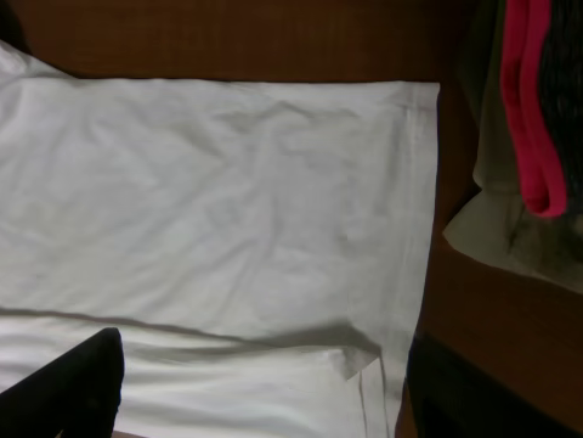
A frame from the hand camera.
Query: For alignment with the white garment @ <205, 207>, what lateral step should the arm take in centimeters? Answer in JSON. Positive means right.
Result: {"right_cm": -5.5}
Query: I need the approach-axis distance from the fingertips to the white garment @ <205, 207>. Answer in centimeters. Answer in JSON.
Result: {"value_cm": 25.0}
